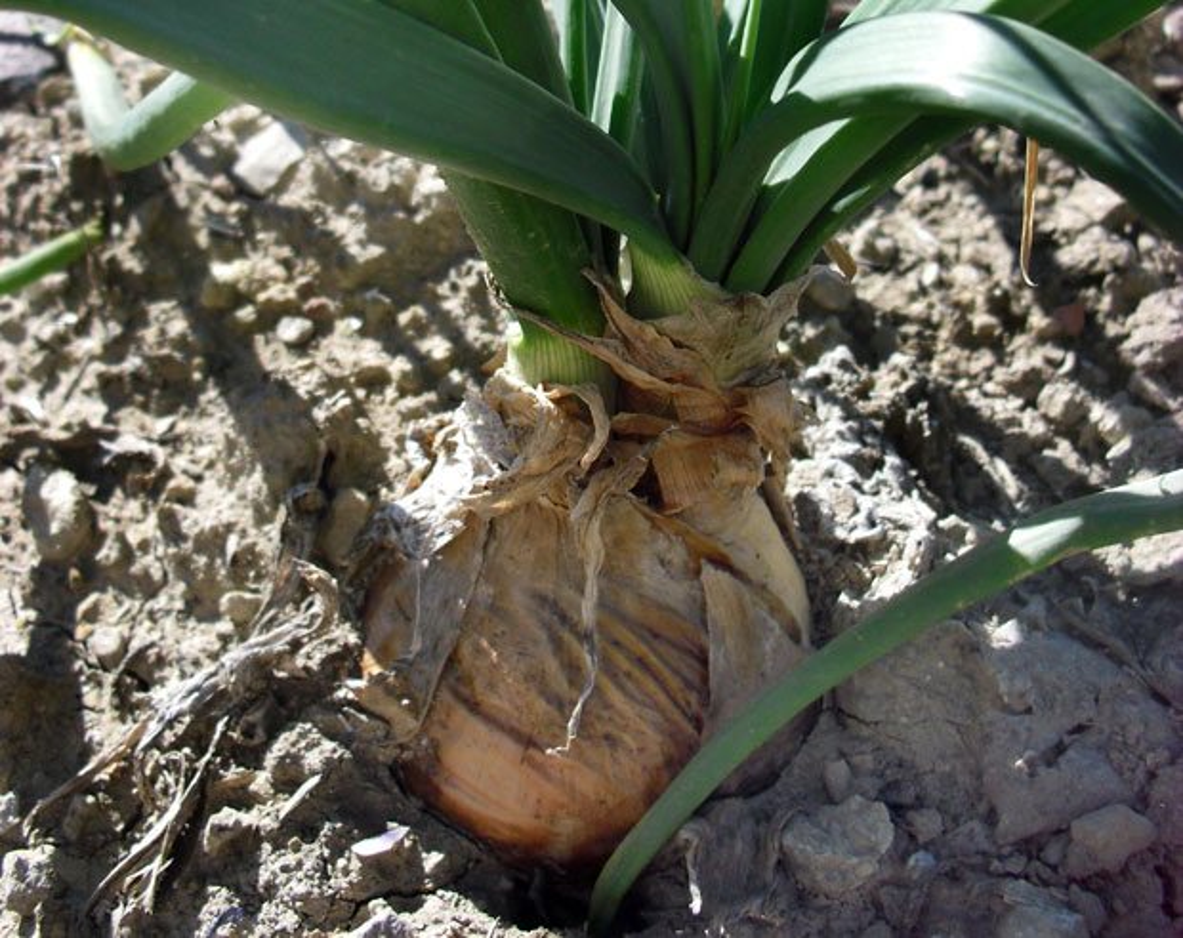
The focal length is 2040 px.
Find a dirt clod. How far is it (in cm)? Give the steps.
Location: (838, 845)
Endpoints: (792, 868), (890, 818)
Size in pixels = √((890 - 792)² + (868 - 818)²) = 110 px
Real size ≈ 1.9 cm
Depth = focal length × real size / size in pixels = 2040 × 1.9 / 110 = 35.2 cm
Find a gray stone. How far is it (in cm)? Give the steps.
Location: (1050, 792)
Endpoints: (995, 805), (1117, 774)
Size in pixels = √((1117 - 995)² + (805 - 774)²) = 126 px
Real size ≈ 2.2 cm
Depth = focal length × real size / size in pixels = 2040 × 2.2 / 126 = 35.6 cm
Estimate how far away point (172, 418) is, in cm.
43.3
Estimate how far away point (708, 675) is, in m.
0.356
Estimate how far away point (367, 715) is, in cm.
36.7
